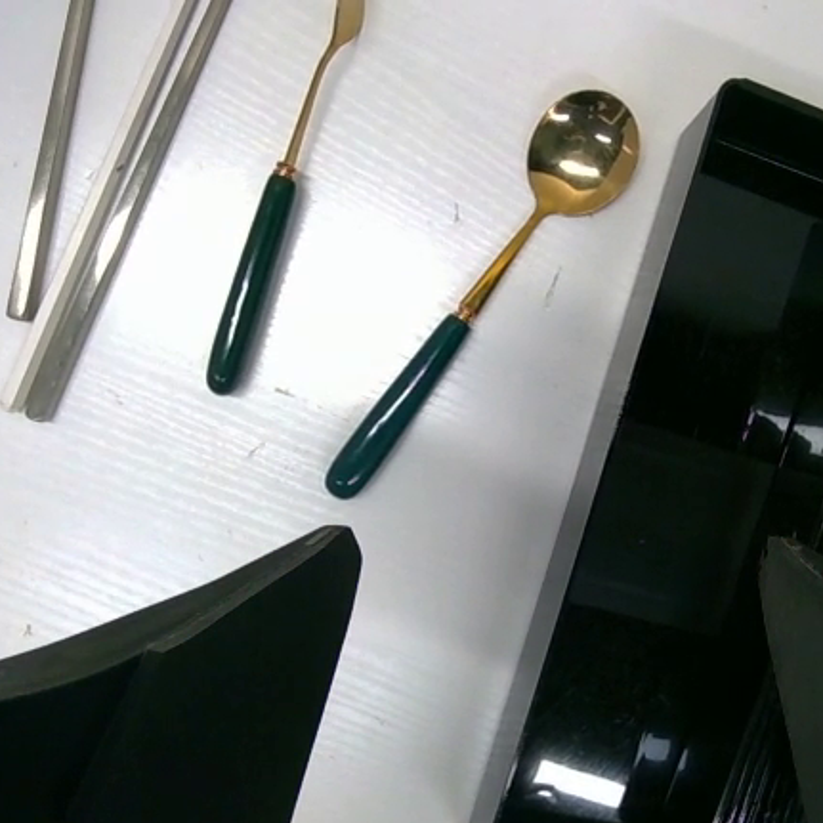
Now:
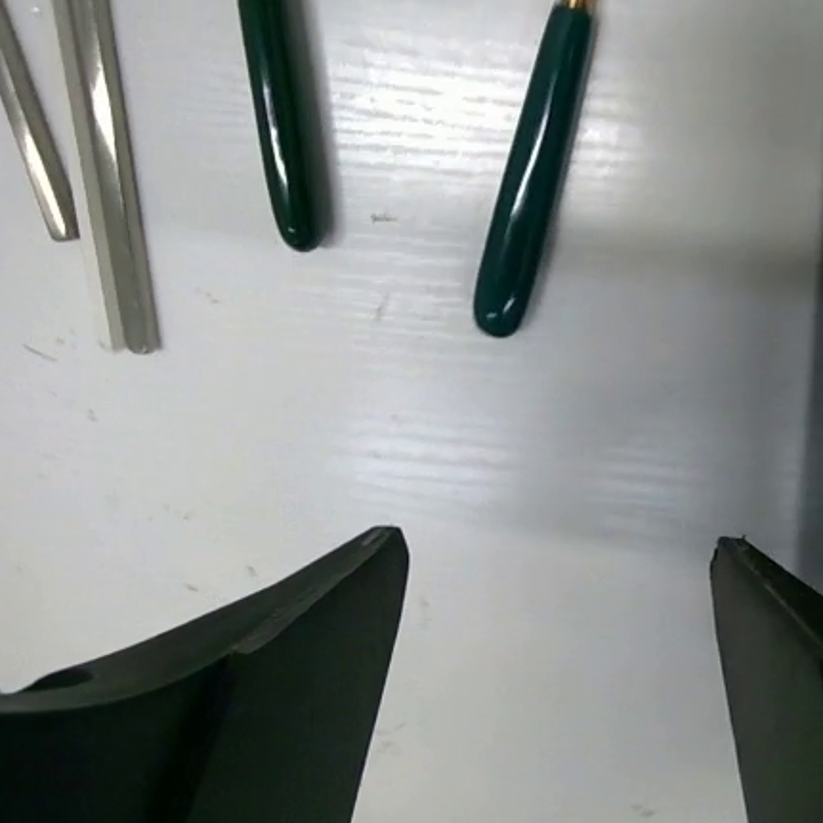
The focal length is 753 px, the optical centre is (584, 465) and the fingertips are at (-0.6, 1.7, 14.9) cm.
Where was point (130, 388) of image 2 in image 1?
[3, 442]
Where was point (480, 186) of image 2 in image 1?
[362, 395]
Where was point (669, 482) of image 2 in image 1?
[423, 639]
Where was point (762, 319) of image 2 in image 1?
[520, 538]
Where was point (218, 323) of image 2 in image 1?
[114, 418]
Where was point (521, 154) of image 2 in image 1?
[398, 388]
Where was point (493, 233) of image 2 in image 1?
[360, 429]
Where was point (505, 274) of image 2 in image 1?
[358, 459]
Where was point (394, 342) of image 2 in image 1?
[254, 477]
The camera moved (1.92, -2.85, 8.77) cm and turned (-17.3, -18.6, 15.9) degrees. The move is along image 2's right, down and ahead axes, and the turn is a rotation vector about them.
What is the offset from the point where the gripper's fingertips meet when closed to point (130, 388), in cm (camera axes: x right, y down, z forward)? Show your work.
Match in image 1: (3, 442)
Lens distortion: small
With the camera's turn undone = (3, 442) rotated by (17.3, 18.6, -15.9) degrees = (298, 341)
Disparity in x = 298 - 130 = 168 px
Pixels from centre = 298 - 584 = -286 px
Depth = (focal length * move right - pixels from centre * move ahead) / disparity = (753 * 1.92 - (-286) * 8.77) / 168 = (1445.76 - (-2508.22)) / 168 = 3953.98 / 168 = 23.5 cm
Right of the camera: about -14.3 cm
Down from the camera: about -2.4 cm
Offset = (right, down, depth) - fingertips = (-14.3, -2.4, 23.5) - (-0.6, 1.7, 14.9) = (-13.7, -4.1, 8.6) cm
Between the fingers? no
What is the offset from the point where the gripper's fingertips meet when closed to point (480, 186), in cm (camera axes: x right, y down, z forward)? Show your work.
Match in image 1: (362, 395)
Lens distortion: small
With the camera's turn undone = (362, 395) rotated by (17.3, 18.6, -15.9) degrees = (562, 195)
Disparity in x = 562 - 480 = 82 px
Pixels from centre = 562 - 584 = -22 px
Depth = (focal length * move right - pixels from centre * move ahead) / disparity = (753 * 1.92 - (-22) * 8.77) / 82 = (1445.76 - (-192.94)) / 82 = 1638.7 / 82 = 20.0 cm
Right of the camera = (x - centre x) * depth / focal length = (480 - 584) * 20.0 / 753 = -2.8 cm
Down from the camera = (y - centre y) * depth / focal length = (186 - 465) * 20.0 / 753 = -7.4 cm
Offset = (right, down, depth) - fingertips = (-2.8, -7.4, 20.0) - (-0.6, 1.7, 14.9) = (-2.2, -9.1, 5.1) cm
Between the fingers? no
